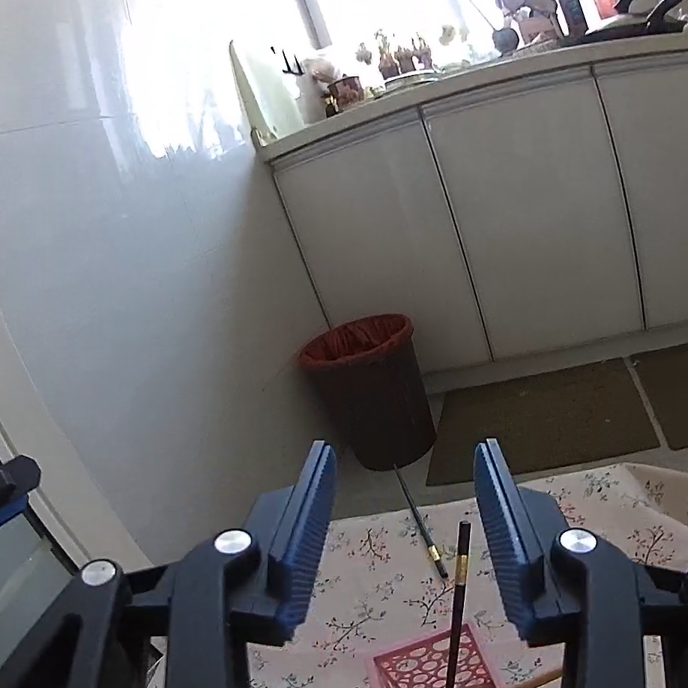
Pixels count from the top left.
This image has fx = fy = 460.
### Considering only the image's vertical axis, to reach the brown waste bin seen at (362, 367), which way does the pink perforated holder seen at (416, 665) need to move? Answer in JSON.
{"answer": "up"}

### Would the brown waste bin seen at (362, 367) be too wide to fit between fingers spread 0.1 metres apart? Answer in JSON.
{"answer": true}

